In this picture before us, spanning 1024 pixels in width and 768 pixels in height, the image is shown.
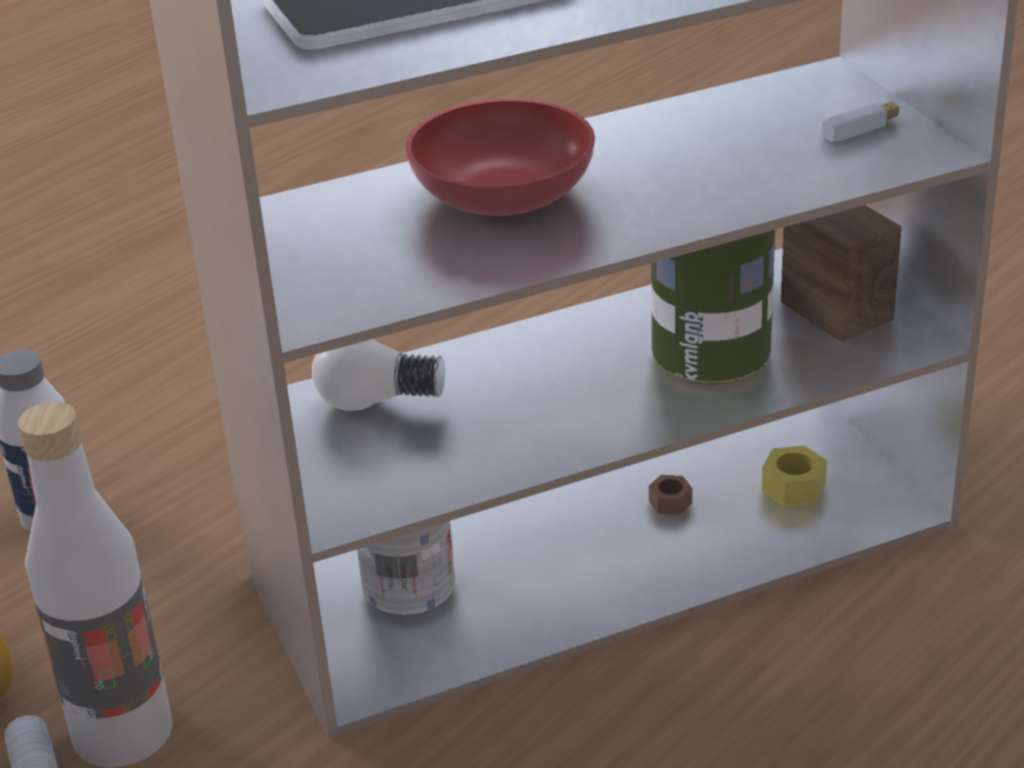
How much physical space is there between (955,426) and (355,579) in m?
0.399

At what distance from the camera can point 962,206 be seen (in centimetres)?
109.5

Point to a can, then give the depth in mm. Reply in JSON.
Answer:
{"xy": [714, 310], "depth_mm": 1083}

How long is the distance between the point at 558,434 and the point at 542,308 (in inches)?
15.18

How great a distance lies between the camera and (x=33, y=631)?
1.173 meters

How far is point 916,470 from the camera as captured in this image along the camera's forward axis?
123.2 centimetres

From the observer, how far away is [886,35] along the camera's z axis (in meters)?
1.123

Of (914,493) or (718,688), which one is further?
(914,493)

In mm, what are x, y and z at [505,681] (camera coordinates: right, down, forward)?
(-4, 181, 1114)

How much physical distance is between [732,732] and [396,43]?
1.465 feet

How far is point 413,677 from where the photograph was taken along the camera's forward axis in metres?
1.112

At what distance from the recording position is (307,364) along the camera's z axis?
1410 millimetres

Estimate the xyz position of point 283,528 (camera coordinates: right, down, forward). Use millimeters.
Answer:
(-129, 81, 1030)

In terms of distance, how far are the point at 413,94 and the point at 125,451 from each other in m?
0.598

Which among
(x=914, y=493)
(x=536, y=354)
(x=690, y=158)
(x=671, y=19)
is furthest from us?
(x=914, y=493)

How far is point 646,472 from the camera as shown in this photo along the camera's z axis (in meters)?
1.267

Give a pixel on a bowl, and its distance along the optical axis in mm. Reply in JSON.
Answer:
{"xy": [501, 155], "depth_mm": 1077}

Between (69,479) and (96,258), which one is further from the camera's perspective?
(96,258)

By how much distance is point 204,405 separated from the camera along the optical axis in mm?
1371
